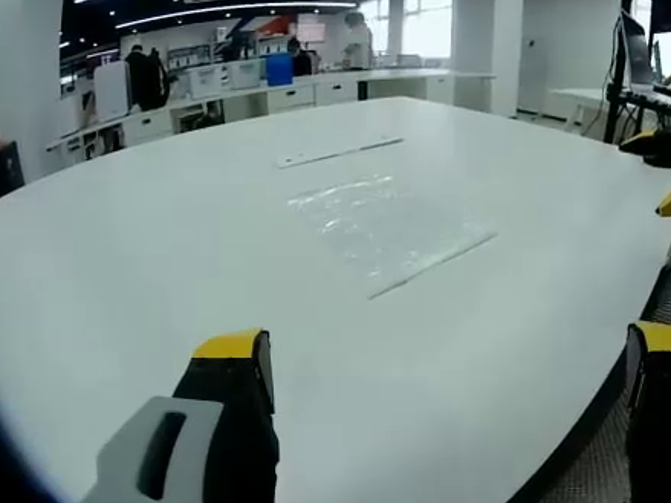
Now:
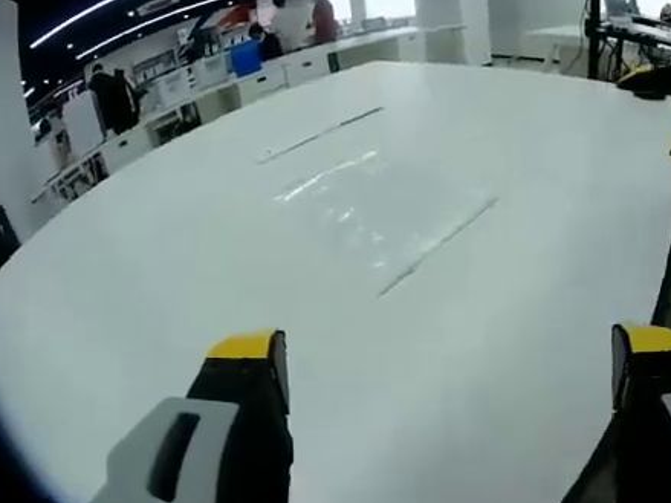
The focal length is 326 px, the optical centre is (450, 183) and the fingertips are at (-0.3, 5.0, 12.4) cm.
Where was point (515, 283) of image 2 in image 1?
[500, 308]
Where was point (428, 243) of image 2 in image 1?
[427, 262]
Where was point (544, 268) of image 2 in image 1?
[530, 299]
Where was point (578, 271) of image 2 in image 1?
[560, 307]
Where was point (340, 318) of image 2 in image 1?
[331, 316]
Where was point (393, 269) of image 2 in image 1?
[387, 279]
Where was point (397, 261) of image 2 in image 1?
[393, 273]
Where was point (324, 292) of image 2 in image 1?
[321, 291]
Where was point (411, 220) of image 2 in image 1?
[414, 241]
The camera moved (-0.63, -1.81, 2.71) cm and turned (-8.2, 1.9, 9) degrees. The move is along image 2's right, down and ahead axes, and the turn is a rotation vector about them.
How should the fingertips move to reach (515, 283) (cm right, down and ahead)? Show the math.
Match in image 1: (500, 308)
Lens distortion: too large to triangulate
Depth by eye ≈ 24.7 cm
Right of the camera ≈ 5.2 cm
Down from the camera ≈ 7.9 cm
From the fingertips = (right, down, depth) - fingertips = (5.2, 7.9, 24.7) - (-0.3, 5.0, 12.4) = (5.5, 2.9, 12.3) cm
Would the fingertips close on that exact spot? no
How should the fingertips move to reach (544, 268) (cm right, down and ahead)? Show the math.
Match in image 1: (530, 299)
Lens distortion: too large to triangulate
Depth by eye ≈ 25.8 cm
Right of the camera ≈ 7.9 cm
Down from the camera ≈ 7.1 cm
From the fingertips = (right, down, depth) - fingertips = (7.9, 7.1, 25.8) - (-0.3, 5.0, 12.4) = (8.2, 2.1, 13.4) cm
Would the fingertips close on that exact spot? no
